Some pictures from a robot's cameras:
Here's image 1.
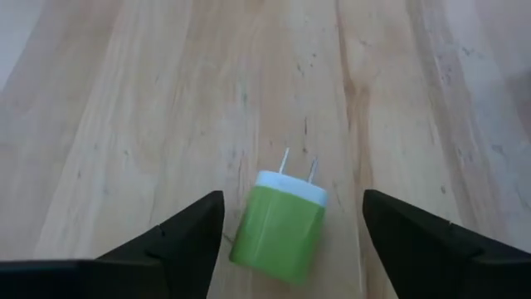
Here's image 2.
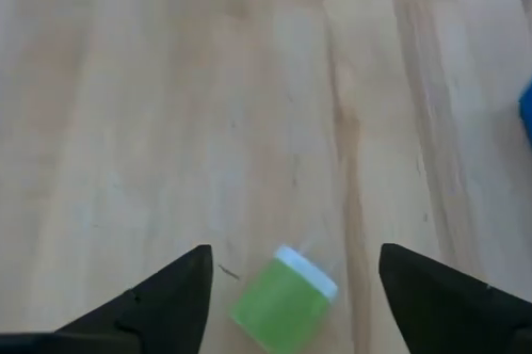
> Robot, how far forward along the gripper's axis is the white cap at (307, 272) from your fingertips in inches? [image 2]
0.6
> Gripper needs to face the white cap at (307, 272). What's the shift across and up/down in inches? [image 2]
right 0.3, down 0.6
